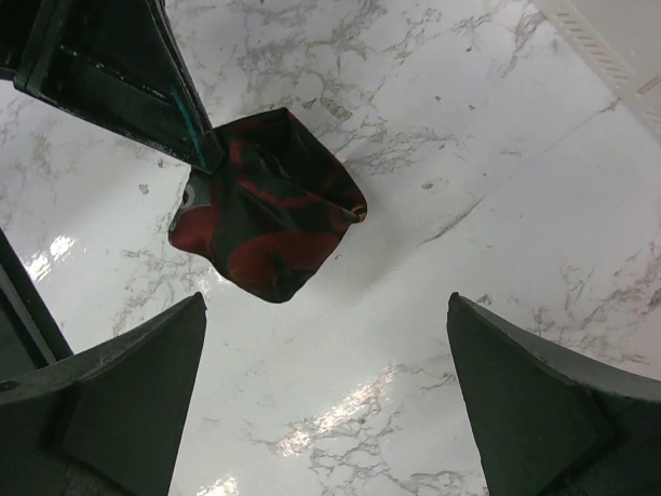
Prompt: Need depth of pixel (413, 470) from the camera.
[A] 11.4 in
[B] 5.9 in
Response: A

Prompt: Need depth of pixel (275, 319) from the camera.
[A] 12.4 in
[B] 19.5 in
Response: A

Prompt: Need depth of pixel (609, 353) from the camera.
[A] 20.4 in
[B] 10.2 in
[C] 5.1 in
[D] 2.6 in
Response: B

Prompt: Need depth of pixel (427, 128) from the camera.
[A] 16.5 in
[B] 11.3 in
Response: B

